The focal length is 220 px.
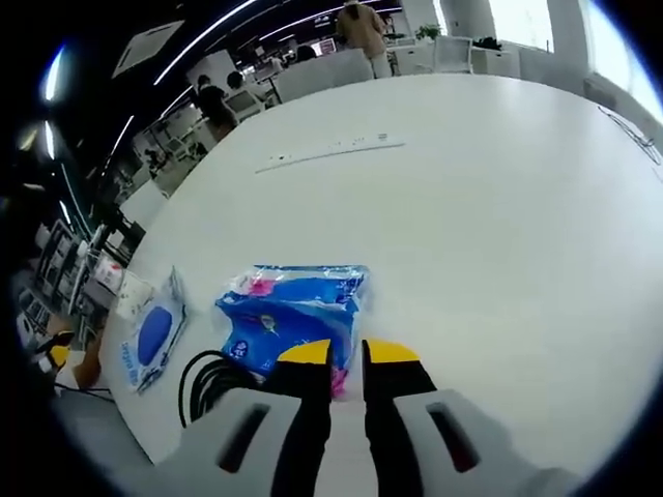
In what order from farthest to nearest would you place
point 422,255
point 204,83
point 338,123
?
point 204,83
point 338,123
point 422,255

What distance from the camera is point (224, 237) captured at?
33.3 centimetres

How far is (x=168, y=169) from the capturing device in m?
3.41

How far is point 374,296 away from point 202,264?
284 mm

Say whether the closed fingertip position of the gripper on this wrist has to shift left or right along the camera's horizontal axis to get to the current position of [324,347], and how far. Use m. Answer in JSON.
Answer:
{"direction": "left", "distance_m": 0.019}

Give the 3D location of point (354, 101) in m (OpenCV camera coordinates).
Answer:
(0.043, -0.431, 0.570)

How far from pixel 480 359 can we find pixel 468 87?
75.4 centimetres

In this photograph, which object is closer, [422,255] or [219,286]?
[422,255]

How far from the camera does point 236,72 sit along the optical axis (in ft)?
5.80

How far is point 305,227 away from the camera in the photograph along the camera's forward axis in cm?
28.2

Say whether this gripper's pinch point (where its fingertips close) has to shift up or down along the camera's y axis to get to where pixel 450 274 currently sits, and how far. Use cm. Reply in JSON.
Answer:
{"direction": "up", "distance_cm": 2.5}

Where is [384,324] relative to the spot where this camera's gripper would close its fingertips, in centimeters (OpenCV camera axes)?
(2.7, 1.6, 5.1)

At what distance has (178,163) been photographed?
338.4cm

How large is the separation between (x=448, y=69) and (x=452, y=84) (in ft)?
5.43

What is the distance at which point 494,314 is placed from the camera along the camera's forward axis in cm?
14.8

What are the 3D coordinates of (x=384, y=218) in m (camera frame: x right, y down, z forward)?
(0.051, -0.028, 0.250)

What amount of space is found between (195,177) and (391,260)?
758mm

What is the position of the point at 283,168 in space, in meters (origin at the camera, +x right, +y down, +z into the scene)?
(-0.115, -0.149, 0.410)

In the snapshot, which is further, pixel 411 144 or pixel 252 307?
pixel 411 144

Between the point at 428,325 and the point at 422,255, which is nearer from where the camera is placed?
the point at 428,325

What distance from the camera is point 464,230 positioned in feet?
0.68

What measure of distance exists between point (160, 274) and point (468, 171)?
59.7cm

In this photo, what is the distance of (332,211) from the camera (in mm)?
285

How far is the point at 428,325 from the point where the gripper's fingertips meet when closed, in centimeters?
7.4

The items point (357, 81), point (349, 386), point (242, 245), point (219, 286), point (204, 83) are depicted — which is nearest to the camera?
point (349, 386)

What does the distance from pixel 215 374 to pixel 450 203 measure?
329mm

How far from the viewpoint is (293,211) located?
0.31 meters
